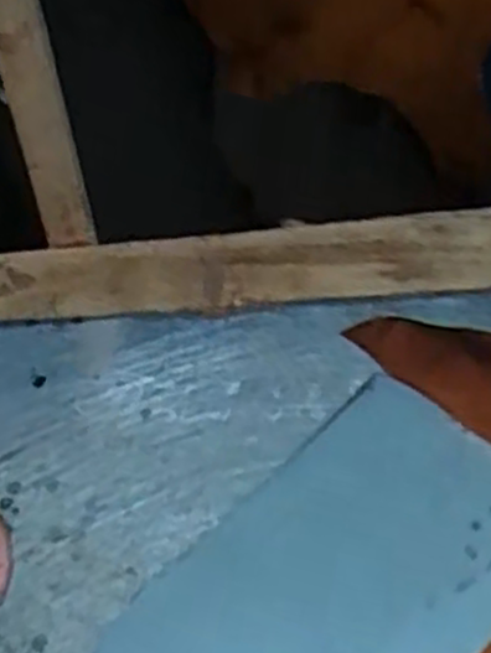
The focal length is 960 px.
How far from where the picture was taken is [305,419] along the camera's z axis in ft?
2.129

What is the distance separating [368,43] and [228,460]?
95.5 cm

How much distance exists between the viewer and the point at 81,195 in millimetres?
766

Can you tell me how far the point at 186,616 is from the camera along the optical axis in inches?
22.19

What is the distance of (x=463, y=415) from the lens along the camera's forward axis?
642mm

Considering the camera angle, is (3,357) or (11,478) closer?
(11,478)

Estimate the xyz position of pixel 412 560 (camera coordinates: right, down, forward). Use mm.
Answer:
(96, 134, 571)

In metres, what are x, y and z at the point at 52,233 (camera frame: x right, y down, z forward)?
(-0.157, -0.076, 0.782)

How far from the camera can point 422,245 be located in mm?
758

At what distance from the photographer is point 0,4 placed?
636mm

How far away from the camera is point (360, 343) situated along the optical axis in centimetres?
68.0

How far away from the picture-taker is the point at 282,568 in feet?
1.893

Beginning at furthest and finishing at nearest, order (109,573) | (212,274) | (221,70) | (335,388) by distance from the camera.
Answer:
1. (221,70)
2. (212,274)
3. (335,388)
4. (109,573)

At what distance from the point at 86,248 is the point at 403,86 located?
822mm

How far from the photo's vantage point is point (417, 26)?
4.458 feet

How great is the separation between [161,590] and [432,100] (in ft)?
3.399

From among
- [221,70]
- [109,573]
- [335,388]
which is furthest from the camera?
[221,70]

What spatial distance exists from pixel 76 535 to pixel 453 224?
37.1 cm

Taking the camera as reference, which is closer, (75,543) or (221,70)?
(75,543)

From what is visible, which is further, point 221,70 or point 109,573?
point 221,70

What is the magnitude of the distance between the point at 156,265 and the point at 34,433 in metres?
0.172

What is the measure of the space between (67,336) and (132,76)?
986mm

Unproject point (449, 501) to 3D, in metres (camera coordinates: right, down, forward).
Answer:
(0.122, 0.104, 0.591)
